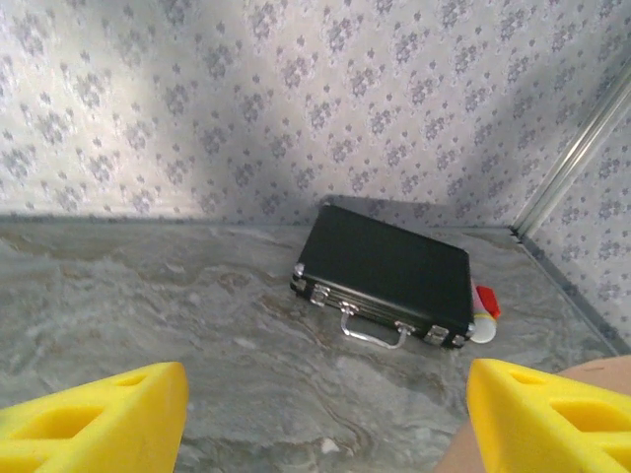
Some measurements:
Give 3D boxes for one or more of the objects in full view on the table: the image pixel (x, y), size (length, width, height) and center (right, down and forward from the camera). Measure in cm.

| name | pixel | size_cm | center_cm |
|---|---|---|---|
| black briefcase | [410, 283] | [28.8, 21.3, 6.6] | [11.6, 7.6, 67.3] |

